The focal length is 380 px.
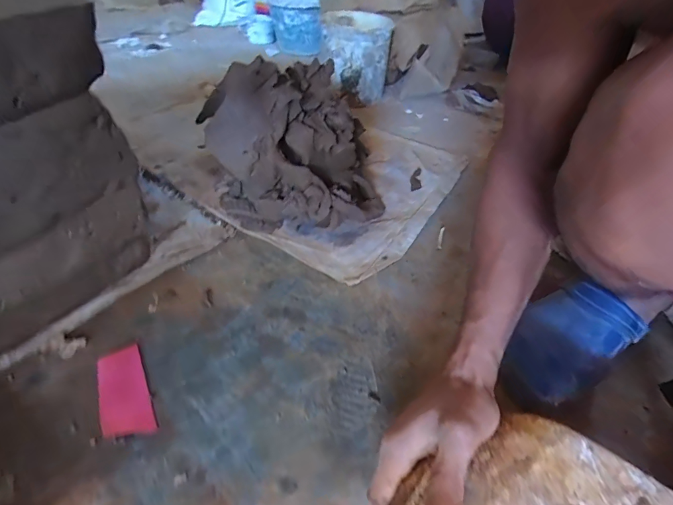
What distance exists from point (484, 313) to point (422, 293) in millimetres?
206

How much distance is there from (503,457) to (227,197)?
1.749 ft

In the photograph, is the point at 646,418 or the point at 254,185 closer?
the point at 646,418

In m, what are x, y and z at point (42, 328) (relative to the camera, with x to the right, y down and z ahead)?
(-0.334, 0.086, 0.431)

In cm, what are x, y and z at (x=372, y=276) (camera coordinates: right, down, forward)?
(5.2, 3.4, 55.0)

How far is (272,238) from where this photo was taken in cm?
60.2

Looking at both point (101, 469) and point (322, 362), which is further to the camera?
point (322, 362)

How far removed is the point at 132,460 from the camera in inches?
14.22

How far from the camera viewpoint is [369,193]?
67.4 centimetres

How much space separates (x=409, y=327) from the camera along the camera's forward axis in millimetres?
493

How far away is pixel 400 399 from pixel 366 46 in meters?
0.760

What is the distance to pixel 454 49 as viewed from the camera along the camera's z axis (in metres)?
1.045

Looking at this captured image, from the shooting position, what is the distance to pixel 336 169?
61.0 cm

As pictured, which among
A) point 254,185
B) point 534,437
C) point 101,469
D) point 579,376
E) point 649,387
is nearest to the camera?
point 534,437

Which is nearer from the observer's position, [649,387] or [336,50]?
[649,387]

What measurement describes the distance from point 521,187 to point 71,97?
43.5 centimetres

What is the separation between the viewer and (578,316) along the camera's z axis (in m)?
0.427

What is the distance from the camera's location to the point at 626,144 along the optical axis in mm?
159

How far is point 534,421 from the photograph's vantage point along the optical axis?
11.64 inches

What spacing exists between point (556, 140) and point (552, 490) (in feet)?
0.931

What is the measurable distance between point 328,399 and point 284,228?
28.9 centimetres

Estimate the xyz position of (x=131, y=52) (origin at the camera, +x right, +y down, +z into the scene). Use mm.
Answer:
(-646, -632, 1197)

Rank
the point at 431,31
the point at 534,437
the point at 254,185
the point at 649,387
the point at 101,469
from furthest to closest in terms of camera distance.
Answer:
the point at 431,31
the point at 254,185
the point at 649,387
the point at 101,469
the point at 534,437
